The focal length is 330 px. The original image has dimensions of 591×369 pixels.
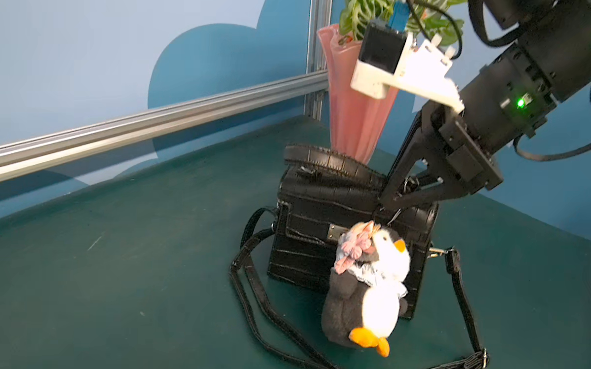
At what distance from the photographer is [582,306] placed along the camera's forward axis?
36.8 centimetres

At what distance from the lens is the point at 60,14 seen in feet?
1.421

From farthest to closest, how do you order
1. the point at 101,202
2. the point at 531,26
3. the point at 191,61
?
the point at 191,61, the point at 101,202, the point at 531,26

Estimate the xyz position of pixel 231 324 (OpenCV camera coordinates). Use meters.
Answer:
(-0.063, 0.135, 0.335)

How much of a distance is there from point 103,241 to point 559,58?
47.1cm

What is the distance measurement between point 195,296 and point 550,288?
0.445m

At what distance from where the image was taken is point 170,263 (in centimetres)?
39.4

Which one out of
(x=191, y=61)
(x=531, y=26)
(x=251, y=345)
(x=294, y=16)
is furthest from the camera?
(x=294, y=16)

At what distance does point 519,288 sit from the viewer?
0.386 metres

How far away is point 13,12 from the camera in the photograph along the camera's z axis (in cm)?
40.6

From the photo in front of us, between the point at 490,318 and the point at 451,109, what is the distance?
9.91 inches

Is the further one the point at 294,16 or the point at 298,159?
the point at 294,16

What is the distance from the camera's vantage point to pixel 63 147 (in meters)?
0.443

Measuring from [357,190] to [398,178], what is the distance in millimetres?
44

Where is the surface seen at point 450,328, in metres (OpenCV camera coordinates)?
(0.173, 0.150, 0.336)

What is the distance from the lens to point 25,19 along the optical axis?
415mm

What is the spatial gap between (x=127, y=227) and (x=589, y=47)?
1.564ft

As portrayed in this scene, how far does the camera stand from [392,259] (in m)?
0.281

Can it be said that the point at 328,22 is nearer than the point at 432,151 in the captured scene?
No

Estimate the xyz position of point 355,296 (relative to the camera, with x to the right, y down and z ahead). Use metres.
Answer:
(0.054, 0.093, 0.280)

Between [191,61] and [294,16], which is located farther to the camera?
[294,16]

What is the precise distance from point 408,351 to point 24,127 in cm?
50.1

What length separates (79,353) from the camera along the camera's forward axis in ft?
1.015
